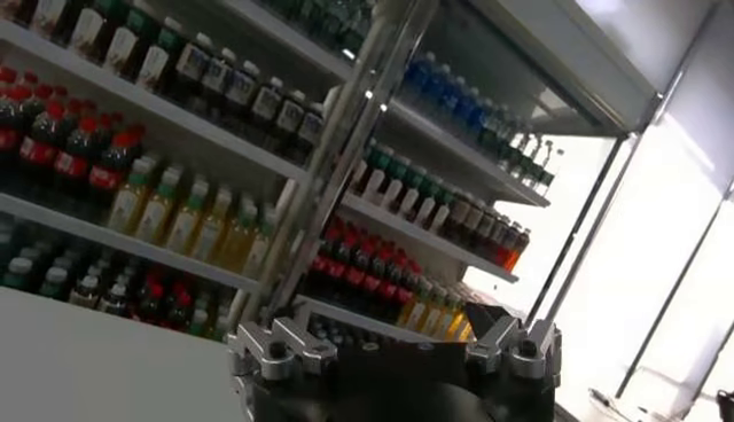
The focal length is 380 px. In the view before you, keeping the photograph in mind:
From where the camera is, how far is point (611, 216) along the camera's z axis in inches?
99.78

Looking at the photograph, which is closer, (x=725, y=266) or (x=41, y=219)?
(x=41, y=219)

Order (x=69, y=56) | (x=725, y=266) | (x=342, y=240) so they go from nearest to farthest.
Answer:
(x=69, y=56), (x=342, y=240), (x=725, y=266)

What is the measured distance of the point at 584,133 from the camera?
5.517ft

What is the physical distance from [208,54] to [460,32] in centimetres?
92.2

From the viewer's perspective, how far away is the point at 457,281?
1755 mm

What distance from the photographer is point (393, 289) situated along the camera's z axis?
1316mm

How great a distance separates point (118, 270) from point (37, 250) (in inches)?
7.53

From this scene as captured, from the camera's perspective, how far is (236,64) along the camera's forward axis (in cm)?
104.7

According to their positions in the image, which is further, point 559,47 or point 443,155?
point 443,155

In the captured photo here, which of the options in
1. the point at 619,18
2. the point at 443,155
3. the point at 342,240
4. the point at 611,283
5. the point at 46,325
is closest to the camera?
the point at 46,325

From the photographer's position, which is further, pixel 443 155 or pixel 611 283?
pixel 611 283

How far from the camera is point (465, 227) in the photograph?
143.1 centimetres

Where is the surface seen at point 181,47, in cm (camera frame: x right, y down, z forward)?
(-48.5, -44.4, 98.4)

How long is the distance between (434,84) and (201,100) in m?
0.746

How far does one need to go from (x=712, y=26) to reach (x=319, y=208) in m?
3.068

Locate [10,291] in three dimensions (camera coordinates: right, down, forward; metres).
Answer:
(-0.440, 0.092, 0.463)

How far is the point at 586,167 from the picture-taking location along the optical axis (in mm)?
2047

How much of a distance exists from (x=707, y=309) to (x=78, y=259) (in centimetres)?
423.0

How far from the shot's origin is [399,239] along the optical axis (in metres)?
1.653

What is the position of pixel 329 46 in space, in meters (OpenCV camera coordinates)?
(-0.114, -0.520, 1.149)

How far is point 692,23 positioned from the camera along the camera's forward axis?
2.413 meters

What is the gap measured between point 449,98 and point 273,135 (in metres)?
0.628
